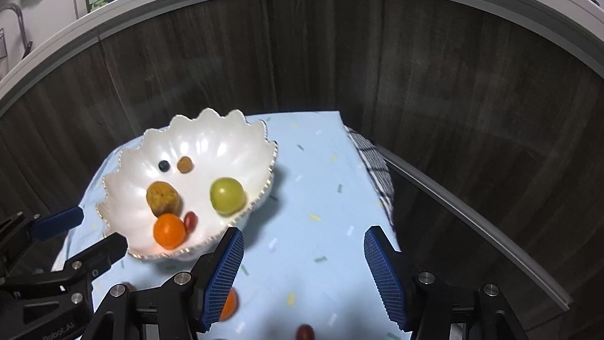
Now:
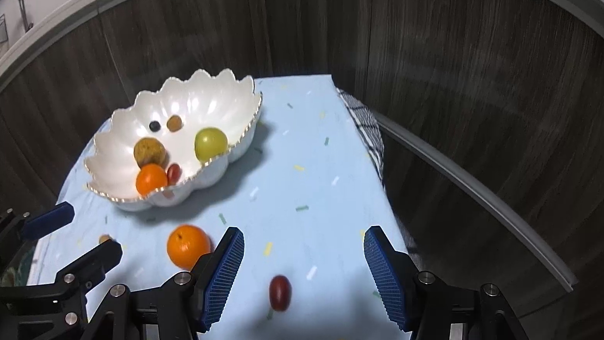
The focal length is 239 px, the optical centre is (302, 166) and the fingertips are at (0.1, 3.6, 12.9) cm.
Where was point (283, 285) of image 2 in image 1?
[308, 333]
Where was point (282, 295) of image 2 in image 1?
out of view
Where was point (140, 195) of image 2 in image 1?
[161, 250]
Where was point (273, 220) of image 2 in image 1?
[294, 271]
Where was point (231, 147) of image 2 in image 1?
[252, 204]
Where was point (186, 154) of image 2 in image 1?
[200, 200]
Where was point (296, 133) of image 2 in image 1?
[310, 178]
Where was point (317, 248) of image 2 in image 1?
[336, 296]
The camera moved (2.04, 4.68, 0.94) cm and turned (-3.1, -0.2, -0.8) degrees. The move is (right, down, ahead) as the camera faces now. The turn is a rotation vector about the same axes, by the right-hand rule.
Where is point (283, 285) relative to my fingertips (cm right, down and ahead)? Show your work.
Same point in image 1: (308, 333)
Lens distortion: too large to triangulate
Depth ≈ 18.3 cm
Right of the camera ≈ -1.6 cm
Down from the camera ≈ 10.0 cm
Offset = (right, down, depth) − fingertips = (-1.6, 10.0, 18.3) − (0.1, 3.6, 12.9) = (-1.7, 6.4, 5.4) cm
Would the fingertips close on that exact spot? no
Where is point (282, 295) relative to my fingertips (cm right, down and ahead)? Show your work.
Same point in image 1: out of view, so can't triangulate
Depth ≈ 17.7 cm
Right of the camera ≈ -1.7 cm
Down from the camera ≈ 10.7 cm
Offset = (right, down, depth) − fingertips = (-1.7, 10.7, 17.7) − (0.1, 3.6, 12.9) = (-1.8, 7.1, 4.8) cm
Would the fingertips close on that exact spot? no
